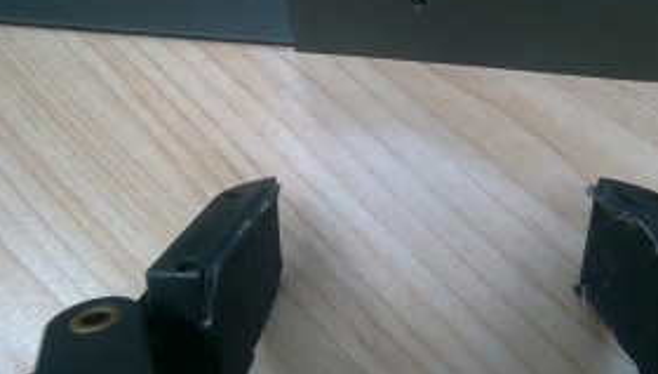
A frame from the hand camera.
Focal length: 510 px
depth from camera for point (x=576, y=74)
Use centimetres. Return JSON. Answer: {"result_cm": 12.7}
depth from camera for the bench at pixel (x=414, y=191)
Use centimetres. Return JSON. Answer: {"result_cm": 11.5}
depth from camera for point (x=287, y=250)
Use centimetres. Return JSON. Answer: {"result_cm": 11.1}
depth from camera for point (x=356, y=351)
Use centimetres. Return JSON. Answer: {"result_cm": 9.9}
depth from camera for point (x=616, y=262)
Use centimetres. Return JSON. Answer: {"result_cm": 7.6}
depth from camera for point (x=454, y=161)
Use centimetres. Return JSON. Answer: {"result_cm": 11.8}
